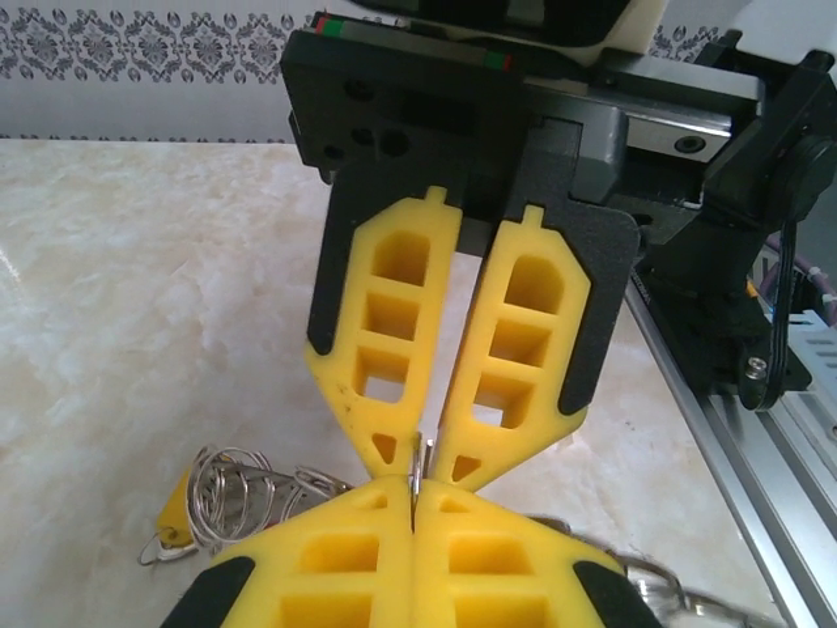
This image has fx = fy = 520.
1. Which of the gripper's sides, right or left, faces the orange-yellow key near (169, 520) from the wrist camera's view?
Left.
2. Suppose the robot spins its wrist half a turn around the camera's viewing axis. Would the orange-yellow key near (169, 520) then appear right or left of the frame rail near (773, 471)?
Right.
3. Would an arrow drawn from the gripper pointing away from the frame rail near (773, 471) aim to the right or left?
Left.
